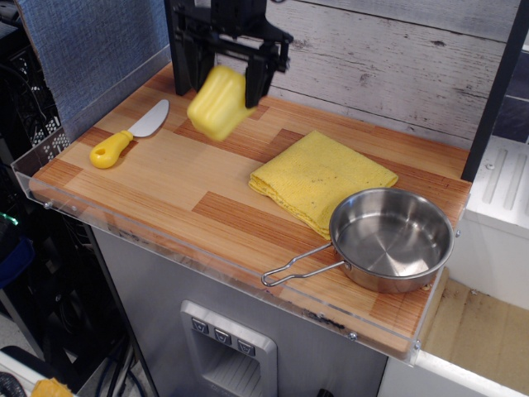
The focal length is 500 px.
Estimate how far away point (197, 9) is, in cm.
41.3
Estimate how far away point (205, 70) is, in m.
0.442
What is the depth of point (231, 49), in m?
0.413
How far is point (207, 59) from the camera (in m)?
0.439
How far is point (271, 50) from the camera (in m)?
0.400
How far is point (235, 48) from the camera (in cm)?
41.0
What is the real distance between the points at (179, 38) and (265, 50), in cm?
8.0
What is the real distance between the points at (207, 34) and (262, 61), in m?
0.061
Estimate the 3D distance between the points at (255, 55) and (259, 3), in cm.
4.4
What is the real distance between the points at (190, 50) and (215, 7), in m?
0.046
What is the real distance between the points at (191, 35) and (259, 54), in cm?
6.0
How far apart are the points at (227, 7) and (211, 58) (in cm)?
6.7
